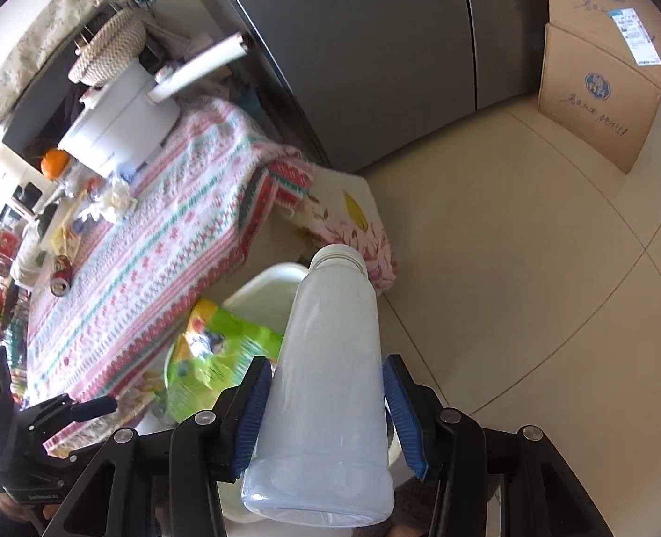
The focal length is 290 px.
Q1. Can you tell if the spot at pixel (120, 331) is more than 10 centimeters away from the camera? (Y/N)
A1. Y

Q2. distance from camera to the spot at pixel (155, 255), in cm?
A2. 30.1 centimeters.

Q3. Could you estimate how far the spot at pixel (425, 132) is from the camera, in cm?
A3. Around 57.8 centimeters.

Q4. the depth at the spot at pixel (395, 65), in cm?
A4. 41.5 centimeters.

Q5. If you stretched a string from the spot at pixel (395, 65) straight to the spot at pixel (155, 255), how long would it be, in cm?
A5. Straight line: 49.0 centimeters.

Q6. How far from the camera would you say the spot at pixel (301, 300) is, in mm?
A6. Estimated at 140 millimeters.

